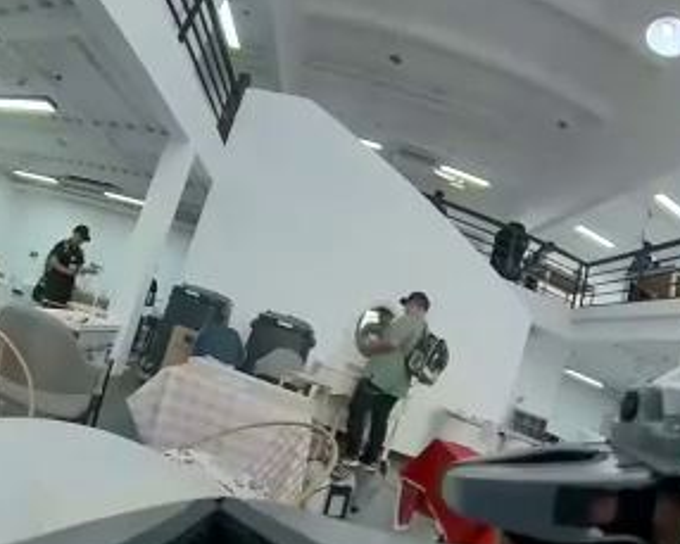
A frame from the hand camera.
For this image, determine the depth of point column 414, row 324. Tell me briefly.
Point column 414, row 324 sits 3789 mm from the camera.

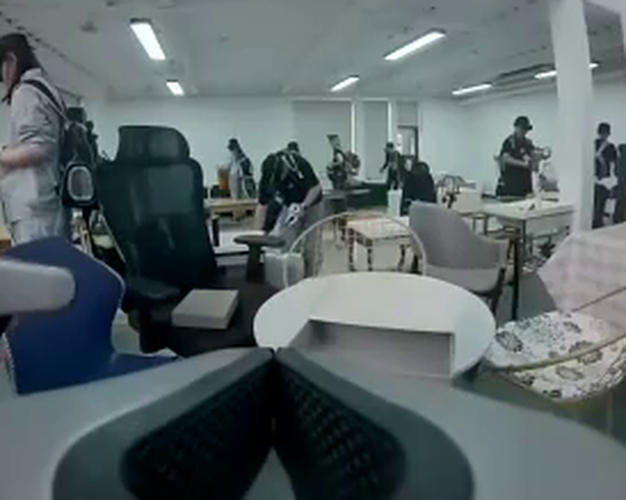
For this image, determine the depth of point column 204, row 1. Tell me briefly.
Point column 204, row 1 sits 2752 mm from the camera.

